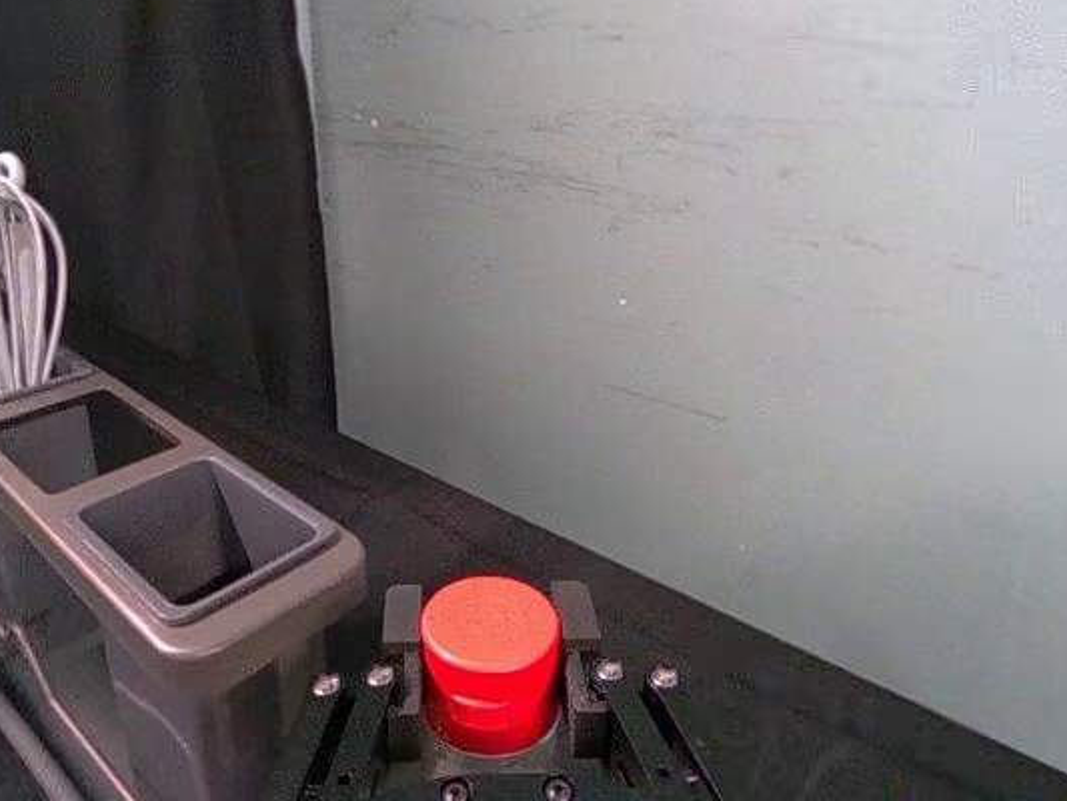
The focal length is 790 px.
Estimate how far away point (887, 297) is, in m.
0.588
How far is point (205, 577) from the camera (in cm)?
25.9
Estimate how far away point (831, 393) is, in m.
0.637
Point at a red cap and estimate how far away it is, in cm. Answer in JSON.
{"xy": [493, 639], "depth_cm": 12.3}
